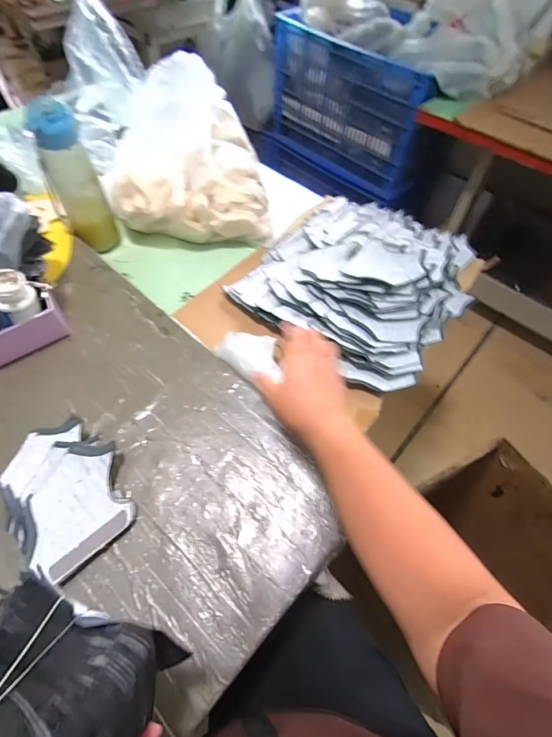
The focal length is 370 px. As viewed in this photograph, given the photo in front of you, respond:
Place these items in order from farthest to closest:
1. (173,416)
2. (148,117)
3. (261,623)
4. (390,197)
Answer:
(390,197)
(148,117)
(173,416)
(261,623)

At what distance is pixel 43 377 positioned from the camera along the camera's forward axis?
52.5 cm

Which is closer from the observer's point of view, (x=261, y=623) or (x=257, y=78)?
(x=261, y=623)

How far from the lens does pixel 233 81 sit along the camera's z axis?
1545 mm

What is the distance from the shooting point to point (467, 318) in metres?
1.536

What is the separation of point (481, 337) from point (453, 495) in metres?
0.960

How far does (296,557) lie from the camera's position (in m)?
0.404

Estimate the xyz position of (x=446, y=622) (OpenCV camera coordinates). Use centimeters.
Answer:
(13.4, 19.9, 29.2)

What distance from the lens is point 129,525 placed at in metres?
0.419

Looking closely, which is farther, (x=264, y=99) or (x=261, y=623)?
(x=264, y=99)

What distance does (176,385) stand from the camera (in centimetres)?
51.6

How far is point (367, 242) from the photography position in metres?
0.630

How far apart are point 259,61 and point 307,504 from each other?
171.8 cm

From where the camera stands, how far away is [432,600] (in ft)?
0.989

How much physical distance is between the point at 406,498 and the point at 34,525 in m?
0.385

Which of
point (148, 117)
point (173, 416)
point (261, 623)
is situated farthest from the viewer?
point (148, 117)

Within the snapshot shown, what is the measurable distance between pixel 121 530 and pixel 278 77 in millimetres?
1701

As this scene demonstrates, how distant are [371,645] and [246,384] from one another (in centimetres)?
37.2

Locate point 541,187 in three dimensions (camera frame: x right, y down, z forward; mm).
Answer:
(979, -669, 1376)

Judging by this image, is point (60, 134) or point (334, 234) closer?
point (60, 134)

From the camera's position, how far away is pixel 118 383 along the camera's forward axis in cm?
52.0

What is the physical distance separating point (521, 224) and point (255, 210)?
1310mm

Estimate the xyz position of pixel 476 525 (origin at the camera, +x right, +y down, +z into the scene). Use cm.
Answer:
(42.5, 33.4, 79.2)
